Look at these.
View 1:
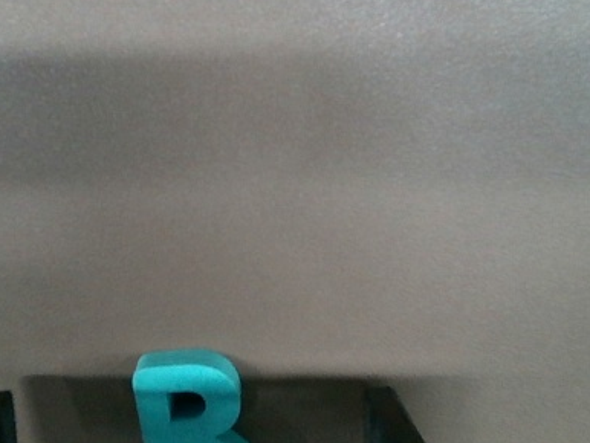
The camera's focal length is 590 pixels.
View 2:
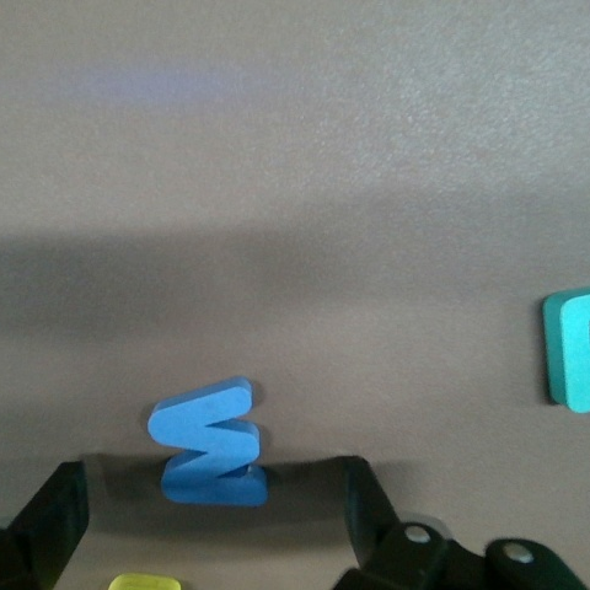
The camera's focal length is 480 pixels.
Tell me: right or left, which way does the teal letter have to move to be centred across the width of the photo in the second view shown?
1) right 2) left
2) left
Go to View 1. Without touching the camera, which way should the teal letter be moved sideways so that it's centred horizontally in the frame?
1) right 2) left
1) right
